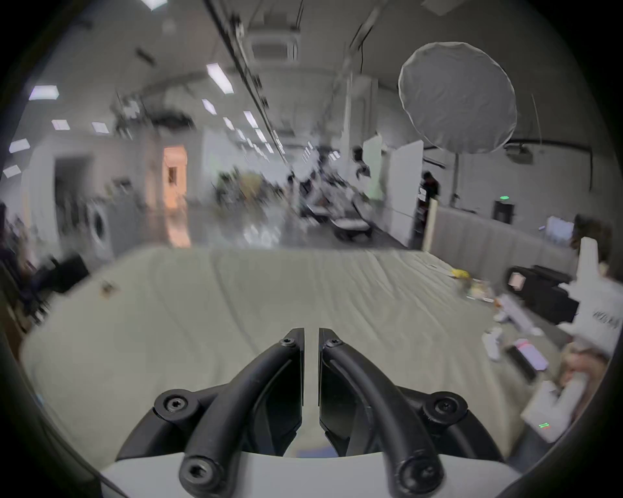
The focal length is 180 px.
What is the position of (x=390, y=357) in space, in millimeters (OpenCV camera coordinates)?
(191, 261, 373)

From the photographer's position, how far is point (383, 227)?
3.82 meters

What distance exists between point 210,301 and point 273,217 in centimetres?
448.4

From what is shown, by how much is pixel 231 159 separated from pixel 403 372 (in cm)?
737.7

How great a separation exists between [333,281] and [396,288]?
0.861 feet

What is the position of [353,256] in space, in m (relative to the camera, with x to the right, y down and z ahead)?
(0.231, 0.039, 1.009)

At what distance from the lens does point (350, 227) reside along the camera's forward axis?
2867 millimetres

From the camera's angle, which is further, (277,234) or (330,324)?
(277,234)

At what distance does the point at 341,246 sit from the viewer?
279.5 cm

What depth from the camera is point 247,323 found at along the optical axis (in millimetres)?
462

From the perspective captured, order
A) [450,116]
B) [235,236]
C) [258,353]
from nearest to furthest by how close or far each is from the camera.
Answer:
1. [258,353]
2. [450,116]
3. [235,236]

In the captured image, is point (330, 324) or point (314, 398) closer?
point (314, 398)

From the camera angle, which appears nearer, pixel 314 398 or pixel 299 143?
pixel 314 398

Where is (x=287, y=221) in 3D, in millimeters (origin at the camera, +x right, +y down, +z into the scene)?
(-602, -686, 4407)

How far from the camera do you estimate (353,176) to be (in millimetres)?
2751

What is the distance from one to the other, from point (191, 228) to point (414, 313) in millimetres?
4306

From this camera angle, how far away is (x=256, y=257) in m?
0.92

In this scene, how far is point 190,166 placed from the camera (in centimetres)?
539.2

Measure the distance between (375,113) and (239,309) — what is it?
23.426ft

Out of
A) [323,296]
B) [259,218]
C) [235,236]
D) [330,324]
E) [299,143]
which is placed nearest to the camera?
[330,324]

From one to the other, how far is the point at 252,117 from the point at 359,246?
6.58m

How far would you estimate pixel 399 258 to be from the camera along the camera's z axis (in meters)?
1.02

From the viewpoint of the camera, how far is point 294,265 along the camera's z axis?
86.0cm
